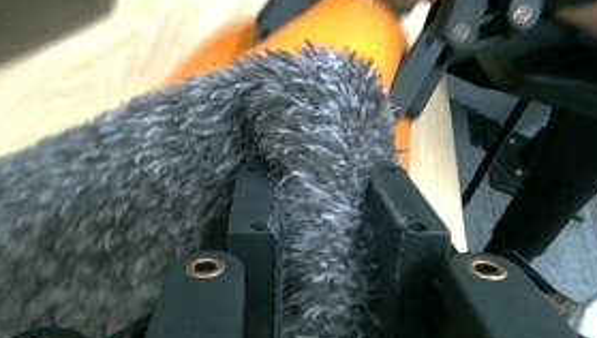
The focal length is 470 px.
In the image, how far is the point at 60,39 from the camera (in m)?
0.284

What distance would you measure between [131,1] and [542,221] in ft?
1.491

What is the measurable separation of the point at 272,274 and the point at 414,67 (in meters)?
0.089

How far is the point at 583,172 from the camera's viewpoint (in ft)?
1.489

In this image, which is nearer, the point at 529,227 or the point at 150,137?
the point at 150,137

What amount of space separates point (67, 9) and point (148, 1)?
77 mm

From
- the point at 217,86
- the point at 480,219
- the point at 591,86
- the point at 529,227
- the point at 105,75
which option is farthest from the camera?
the point at 480,219

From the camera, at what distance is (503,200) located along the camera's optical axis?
1387 millimetres

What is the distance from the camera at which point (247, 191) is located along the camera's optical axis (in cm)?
8.7

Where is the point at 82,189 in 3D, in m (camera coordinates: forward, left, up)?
(0.098, 0.047, -0.004)

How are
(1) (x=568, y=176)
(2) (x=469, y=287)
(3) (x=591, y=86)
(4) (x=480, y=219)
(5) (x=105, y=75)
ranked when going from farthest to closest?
(4) (x=480, y=219)
(1) (x=568, y=176)
(3) (x=591, y=86)
(5) (x=105, y=75)
(2) (x=469, y=287)

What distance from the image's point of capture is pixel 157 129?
9.9 cm

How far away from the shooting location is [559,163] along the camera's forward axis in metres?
0.456

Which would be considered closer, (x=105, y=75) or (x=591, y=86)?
(x=105, y=75)

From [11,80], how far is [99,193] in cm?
20.2

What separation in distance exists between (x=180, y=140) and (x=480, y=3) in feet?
0.350

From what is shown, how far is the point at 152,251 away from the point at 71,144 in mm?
32

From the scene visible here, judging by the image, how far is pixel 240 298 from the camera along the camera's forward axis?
64 millimetres

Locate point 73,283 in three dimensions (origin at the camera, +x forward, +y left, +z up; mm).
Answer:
(101, 50, -26)

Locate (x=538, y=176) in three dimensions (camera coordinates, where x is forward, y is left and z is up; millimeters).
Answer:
(478, -240, -7)

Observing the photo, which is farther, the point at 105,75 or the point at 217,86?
the point at 105,75

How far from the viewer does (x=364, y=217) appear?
0.091 meters

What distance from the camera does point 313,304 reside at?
8.1 centimetres
